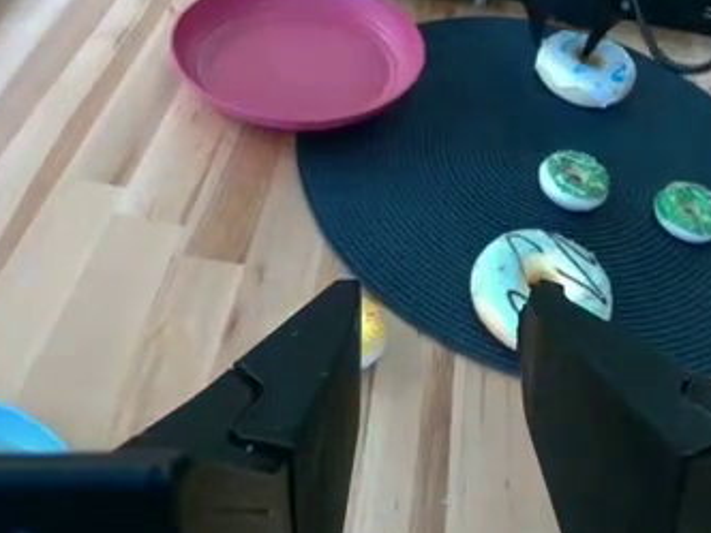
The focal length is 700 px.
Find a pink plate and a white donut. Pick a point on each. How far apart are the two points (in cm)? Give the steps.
Pink plate: pixel (300, 52), depth ≈ 57.4 cm
White donut: pixel (534, 255), depth ≈ 41.8 cm
Difference across the image ≈ 22.3 cm
Depth difference = 57.4 − 41.8 = 15.6 cm
Distance = √(difference across the image² + depth difference²) = √(22.3² + 15.6²) = 27.2 cm
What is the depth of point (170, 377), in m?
0.367
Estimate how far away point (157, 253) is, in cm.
42.1
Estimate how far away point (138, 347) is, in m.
0.377
